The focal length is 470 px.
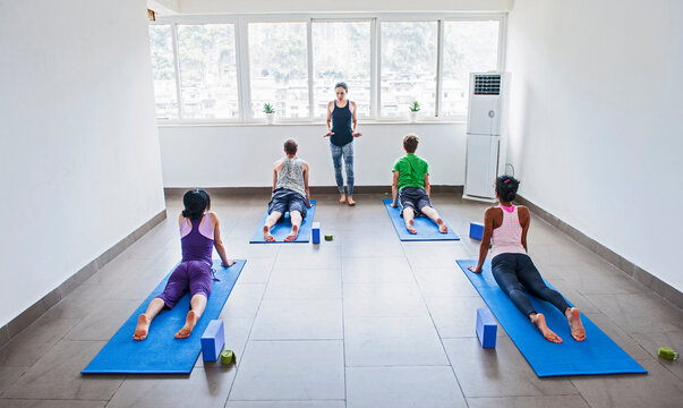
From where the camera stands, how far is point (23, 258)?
2.96 meters

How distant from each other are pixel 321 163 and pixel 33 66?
150 inches

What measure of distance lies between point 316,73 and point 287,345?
14.9ft

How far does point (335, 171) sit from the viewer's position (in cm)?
610

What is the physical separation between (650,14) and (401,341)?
2980 mm

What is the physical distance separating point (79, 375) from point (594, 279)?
3515 mm

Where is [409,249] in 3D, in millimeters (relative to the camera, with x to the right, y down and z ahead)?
(618, 417, 4254)

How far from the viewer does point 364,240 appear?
4.54 metres

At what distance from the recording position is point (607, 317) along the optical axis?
118 inches

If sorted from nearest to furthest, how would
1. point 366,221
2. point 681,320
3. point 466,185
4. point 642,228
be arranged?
point 681,320 < point 642,228 < point 366,221 < point 466,185

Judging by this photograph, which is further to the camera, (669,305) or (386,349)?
(669,305)

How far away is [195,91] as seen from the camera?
21.3 ft

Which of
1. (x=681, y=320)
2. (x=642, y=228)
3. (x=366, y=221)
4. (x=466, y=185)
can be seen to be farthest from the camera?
(x=466, y=185)

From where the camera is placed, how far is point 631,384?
7.62ft

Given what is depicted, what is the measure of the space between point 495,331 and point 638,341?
860 mm

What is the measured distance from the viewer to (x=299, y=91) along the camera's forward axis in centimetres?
645

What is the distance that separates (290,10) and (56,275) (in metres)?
4.36

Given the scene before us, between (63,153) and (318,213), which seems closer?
(63,153)

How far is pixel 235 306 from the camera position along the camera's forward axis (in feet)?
10.4

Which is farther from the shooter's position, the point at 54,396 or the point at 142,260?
the point at 142,260

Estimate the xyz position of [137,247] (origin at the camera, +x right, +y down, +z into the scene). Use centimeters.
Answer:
(-192, 41, 441)

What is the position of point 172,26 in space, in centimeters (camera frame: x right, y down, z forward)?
(-227, -239, 630)

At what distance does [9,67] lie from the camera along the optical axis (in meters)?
2.87
